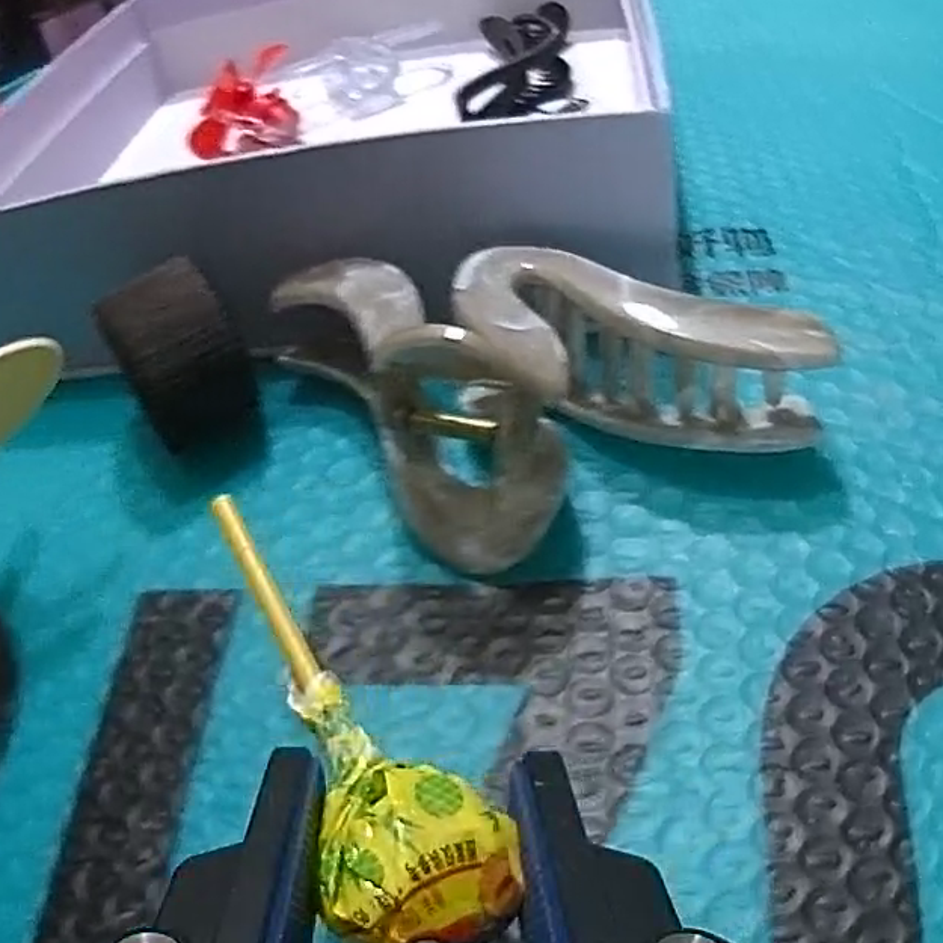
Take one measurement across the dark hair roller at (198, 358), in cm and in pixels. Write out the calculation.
Real span ≈ 2.7 cm
Opposite edges: (133, 394), (240, 336)
Span in pixels = √((240 - 133)² + (394 - 336)²) = 122 px
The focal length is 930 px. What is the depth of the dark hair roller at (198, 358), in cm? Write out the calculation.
Depth = focal length · real span / span in pixels = 930 · 2.7 / 122 = 20.6 cm
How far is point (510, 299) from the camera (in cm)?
17.8
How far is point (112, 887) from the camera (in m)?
0.15
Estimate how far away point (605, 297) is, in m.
0.17
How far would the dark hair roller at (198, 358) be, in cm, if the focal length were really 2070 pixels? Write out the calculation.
Depth = focal length · real span / span in pixels = 2070 · 2.7 / 122 = 45.8 cm
